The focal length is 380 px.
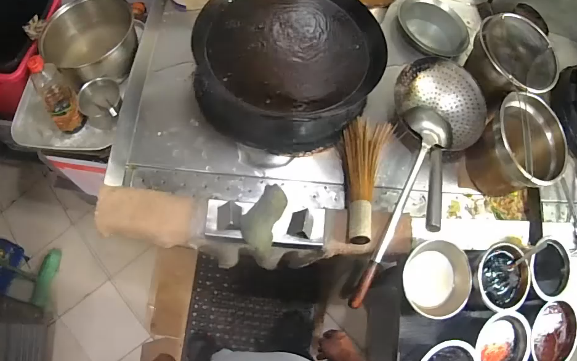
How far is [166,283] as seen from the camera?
1455 mm

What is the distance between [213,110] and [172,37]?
29.8 cm

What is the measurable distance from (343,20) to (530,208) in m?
0.72

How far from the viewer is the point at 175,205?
78.3 centimetres

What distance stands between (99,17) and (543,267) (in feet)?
4.36

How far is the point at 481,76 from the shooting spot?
888mm

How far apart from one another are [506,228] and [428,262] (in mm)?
289

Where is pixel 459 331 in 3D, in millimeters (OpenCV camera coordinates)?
(376, 326, 714)

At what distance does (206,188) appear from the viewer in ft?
2.81

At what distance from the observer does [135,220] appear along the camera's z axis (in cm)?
74.8

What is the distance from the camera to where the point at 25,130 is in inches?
33.27

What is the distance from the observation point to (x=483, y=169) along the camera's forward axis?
2.837 feet

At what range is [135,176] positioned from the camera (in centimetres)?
83.6

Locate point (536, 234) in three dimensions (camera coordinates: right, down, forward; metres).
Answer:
(0.679, 0.154, 0.860)

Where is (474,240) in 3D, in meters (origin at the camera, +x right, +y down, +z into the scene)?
(0.464, 0.152, 0.849)

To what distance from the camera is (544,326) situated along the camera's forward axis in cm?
69.6
